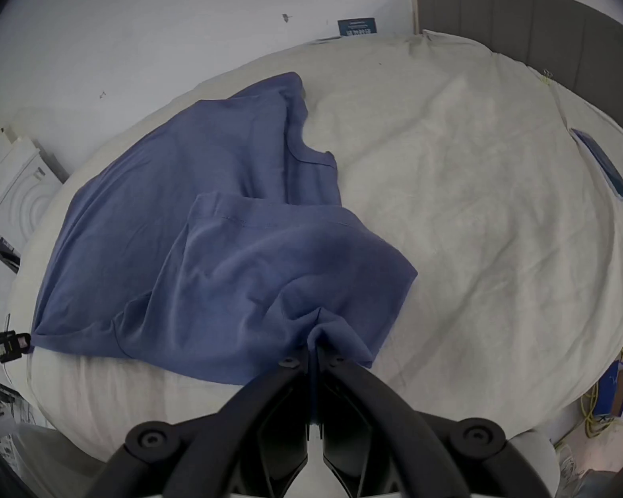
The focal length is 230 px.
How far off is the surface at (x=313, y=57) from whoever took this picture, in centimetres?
It's about 48 centimetres away.
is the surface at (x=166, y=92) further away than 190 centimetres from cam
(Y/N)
N
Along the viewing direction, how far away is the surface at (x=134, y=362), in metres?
Estimated at 0.13 metres.
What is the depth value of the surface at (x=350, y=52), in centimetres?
44 centimetres or so.
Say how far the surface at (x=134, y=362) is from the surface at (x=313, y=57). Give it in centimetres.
Estimated: 73 centimetres.
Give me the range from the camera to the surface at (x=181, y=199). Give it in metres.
Somewhere near 0.22 metres.
